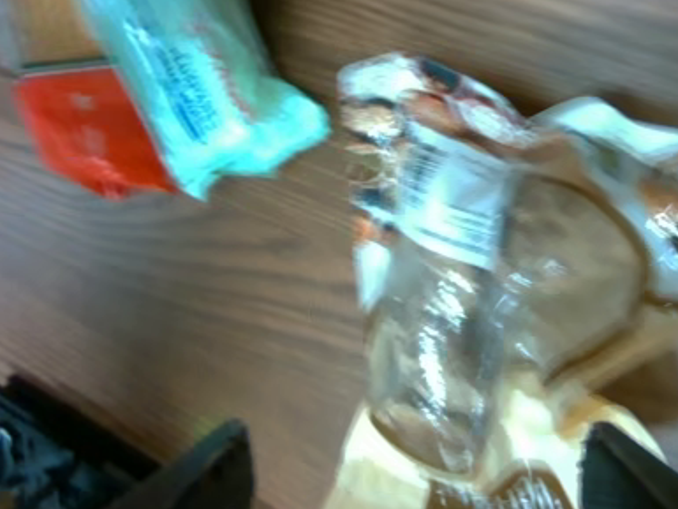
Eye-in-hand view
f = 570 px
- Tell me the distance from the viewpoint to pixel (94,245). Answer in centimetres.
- Approx. 37.0 cm.
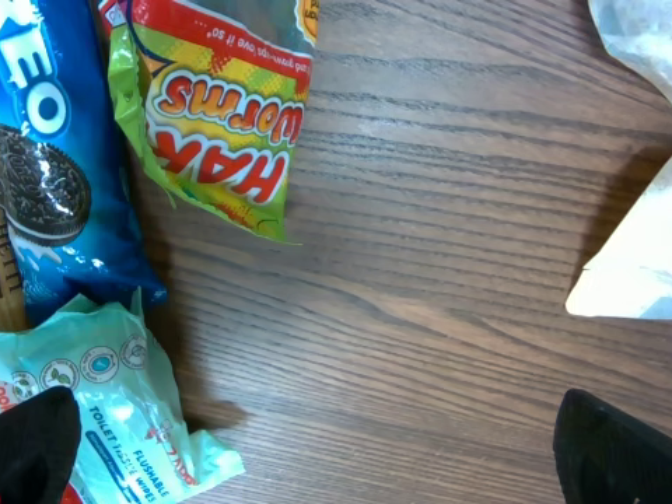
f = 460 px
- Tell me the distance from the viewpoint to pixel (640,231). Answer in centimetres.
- Approx. 23.7 cm.
